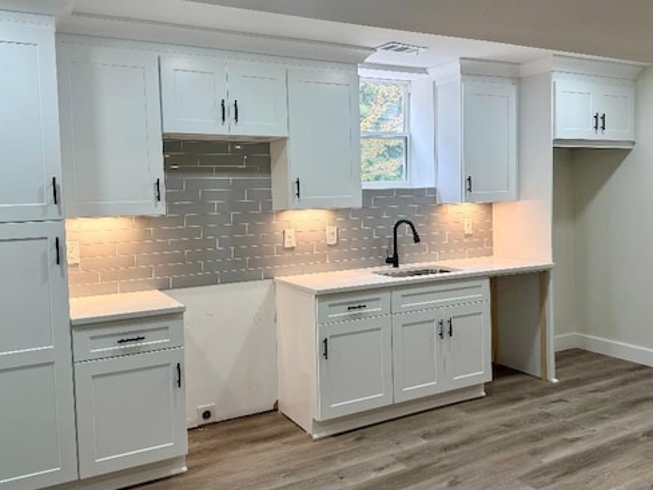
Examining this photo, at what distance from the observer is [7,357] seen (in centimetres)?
270

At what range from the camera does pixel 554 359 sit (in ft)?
15.6

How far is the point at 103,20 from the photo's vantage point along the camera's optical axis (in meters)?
2.97

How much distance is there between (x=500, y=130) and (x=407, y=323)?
5.56 feet

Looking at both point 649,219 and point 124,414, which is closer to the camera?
point 124,414

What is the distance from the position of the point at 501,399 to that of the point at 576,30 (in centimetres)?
305

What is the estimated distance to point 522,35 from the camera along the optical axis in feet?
5.41

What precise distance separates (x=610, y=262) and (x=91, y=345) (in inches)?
162

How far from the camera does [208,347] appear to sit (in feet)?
12.3

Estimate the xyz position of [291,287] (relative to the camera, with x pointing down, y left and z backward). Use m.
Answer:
(0.27, 0.22, -3.70)

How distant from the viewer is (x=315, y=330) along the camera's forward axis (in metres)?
3.46

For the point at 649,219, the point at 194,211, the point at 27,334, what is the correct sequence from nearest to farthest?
the point at 27,334
the point at 194,211
the point at 649,219

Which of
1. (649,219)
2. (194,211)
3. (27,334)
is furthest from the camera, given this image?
(649,219)

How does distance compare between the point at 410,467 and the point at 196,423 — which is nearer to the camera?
the point at 410,467

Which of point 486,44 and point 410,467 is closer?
point 410,467

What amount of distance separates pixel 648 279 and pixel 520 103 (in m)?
1.77

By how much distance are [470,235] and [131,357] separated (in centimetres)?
281

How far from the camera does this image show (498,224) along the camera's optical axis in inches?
187

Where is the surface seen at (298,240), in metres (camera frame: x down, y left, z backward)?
(-0.03, 0.19, -4.00)

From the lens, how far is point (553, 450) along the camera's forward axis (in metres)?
3.25

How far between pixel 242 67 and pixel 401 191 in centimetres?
153

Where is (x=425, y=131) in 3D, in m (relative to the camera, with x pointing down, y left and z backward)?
(-0.87, -0.76, -4.44)

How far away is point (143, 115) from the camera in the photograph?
3205 mm
